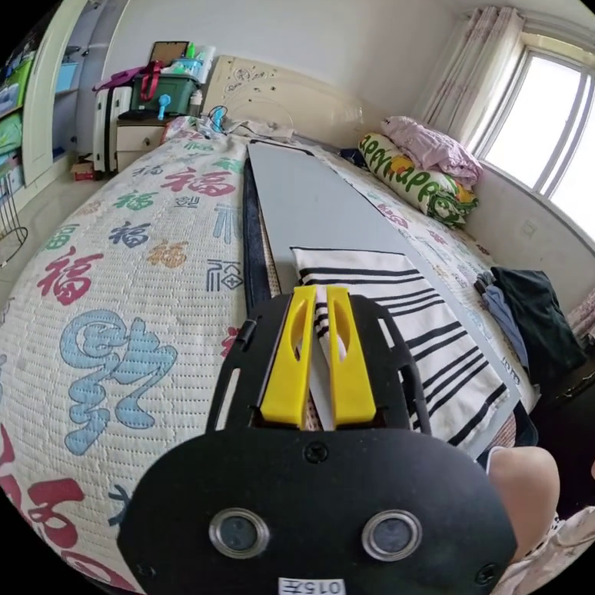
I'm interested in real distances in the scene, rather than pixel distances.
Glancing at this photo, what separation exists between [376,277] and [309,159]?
130.0 centimetres

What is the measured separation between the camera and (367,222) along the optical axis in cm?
75.4

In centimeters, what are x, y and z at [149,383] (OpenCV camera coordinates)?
(-19.8, 11.6, 23.9)

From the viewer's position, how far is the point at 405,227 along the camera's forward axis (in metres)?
0.942

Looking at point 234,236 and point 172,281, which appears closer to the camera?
point 172,281

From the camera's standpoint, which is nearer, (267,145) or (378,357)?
(378,357)

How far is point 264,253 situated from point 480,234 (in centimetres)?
209.0

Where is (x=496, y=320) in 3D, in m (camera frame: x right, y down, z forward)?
(0.776, 0.105, 0.615)

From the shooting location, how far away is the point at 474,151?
4.929ft

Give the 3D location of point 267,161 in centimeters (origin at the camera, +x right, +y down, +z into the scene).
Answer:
(-17.1, -70.9, 99.9)

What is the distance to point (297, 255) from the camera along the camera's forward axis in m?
0.417

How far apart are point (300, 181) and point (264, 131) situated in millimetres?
1274

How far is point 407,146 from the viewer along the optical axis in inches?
56.79

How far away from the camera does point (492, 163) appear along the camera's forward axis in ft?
4.711

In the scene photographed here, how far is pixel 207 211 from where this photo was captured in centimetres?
53.8

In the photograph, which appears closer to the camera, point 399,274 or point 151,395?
point 151,395

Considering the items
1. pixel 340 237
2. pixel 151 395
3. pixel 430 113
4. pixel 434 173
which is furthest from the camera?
pixel 430 113

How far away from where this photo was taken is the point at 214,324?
0.334 m

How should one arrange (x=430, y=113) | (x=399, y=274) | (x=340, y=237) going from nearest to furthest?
(x=399, y=274) < (x=340, y=237) < (x=430, y=113)

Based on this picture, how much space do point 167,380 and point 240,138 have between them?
70.98 inches

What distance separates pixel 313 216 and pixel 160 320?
52.2 cm

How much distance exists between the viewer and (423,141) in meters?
1.275

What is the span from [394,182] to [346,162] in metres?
0.579
